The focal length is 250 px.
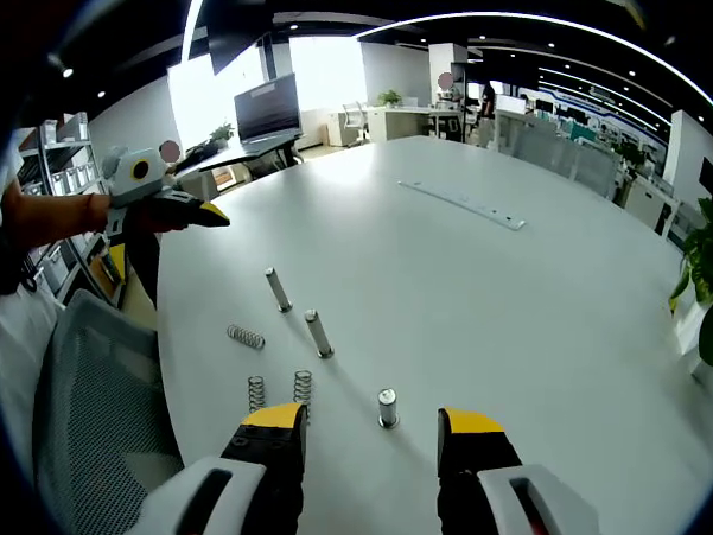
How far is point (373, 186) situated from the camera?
565 mm

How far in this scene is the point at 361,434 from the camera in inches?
6.75

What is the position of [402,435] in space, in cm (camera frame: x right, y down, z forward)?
(3.6, 13.4, 16.6)

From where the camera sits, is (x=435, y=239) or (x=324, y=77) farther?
(x=324, y=77)

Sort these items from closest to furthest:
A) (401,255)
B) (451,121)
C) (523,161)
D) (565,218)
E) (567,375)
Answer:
(567,375) → (401,255) → (565,218) → (523,161) → (451,121)

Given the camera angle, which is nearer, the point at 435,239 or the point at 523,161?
the point at 435,239

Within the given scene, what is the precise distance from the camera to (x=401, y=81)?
4.274 m

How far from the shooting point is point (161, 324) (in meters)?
0.292

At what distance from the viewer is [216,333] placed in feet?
0.890

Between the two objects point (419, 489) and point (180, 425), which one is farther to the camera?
point (180, 425)

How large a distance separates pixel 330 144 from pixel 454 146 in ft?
13.097

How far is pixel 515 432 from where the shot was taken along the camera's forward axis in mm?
147

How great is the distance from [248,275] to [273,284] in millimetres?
114

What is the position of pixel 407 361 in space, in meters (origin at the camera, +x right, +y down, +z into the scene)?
(0.048, 0.088, 0.222)

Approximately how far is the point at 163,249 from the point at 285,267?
401 millimetres

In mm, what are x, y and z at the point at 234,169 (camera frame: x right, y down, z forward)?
(-1722, -1422, 3076)

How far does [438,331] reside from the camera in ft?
0.801

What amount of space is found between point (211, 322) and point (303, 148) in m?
4.645

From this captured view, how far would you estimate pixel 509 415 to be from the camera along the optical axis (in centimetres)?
16.0

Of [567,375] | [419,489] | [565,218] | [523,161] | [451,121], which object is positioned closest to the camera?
[419,489]

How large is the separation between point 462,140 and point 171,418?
4.378 m

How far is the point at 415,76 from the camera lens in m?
4.339

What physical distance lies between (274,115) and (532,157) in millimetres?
1023
